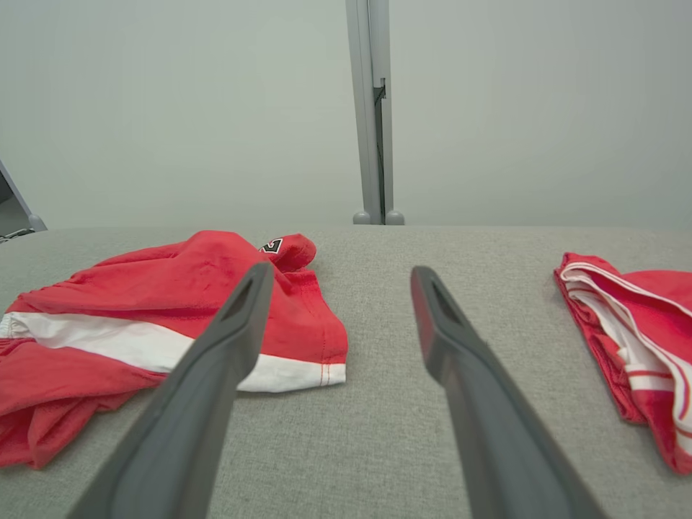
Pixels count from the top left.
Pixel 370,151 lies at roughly 689mm from the camera.
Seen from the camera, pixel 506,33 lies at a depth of 536mm.
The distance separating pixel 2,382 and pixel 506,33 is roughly 715mm.
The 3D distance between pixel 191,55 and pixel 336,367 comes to 684mm.
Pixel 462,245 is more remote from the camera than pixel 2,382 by 178mm.
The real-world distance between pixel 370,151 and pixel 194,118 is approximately 377mm.
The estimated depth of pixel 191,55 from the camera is 656mm.
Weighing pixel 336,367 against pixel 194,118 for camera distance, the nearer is pixel 336,367.
